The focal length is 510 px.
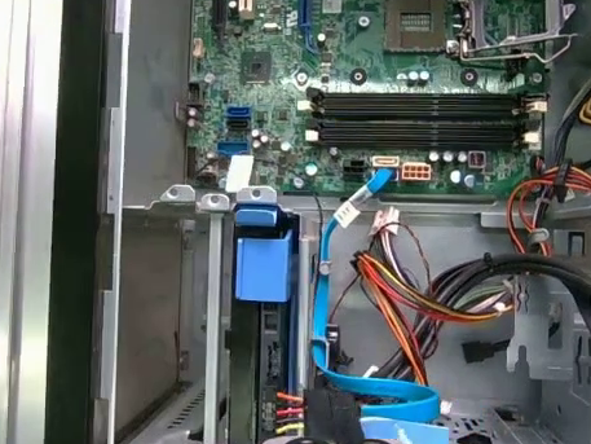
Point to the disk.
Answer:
(269, 373)

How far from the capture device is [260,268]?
0.219m

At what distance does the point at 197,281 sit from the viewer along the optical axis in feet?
1.253

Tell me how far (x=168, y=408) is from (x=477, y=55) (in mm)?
303

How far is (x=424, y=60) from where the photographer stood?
35.5cm

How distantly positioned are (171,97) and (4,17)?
0.586 feet

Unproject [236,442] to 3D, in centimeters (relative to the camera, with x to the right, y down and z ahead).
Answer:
(-2.6, 9.5, 22.2)

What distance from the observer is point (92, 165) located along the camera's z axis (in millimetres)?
211

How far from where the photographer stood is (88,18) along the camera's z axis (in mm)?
212

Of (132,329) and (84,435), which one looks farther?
(132,329)

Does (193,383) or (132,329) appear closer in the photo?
(132,329)

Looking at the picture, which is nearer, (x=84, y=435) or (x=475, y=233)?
(x=84, y=435)

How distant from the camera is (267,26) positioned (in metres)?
0.364

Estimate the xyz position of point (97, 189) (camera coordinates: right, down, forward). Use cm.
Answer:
(-8.2, -1.3, 21.1)

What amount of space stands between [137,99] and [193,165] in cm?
8.0

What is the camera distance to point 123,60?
0.712 feet

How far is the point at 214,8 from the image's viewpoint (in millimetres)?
364

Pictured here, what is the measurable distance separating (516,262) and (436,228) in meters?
0.072

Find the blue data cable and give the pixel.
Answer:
(378, 392)
